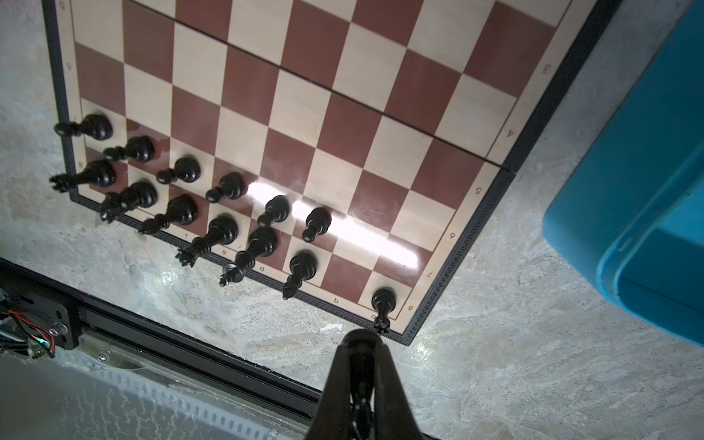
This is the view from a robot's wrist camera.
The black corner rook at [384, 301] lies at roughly 17.6 cm from the camera.
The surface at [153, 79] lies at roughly 15.0 cm from the camera.
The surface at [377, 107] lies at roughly 13.9 cm from the camera.
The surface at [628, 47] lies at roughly 12.7 cm from the camera.
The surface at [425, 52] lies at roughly 12.7 cm from the camera.
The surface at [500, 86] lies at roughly 12.8 cm from the camera.
